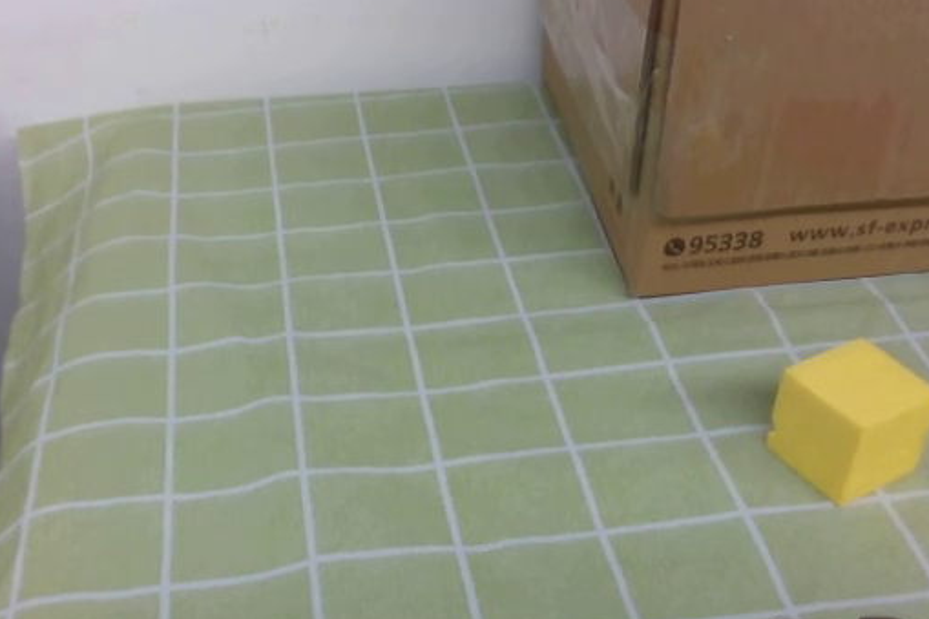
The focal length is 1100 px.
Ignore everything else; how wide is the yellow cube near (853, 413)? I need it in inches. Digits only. 2.2
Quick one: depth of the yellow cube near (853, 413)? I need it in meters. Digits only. 0.364
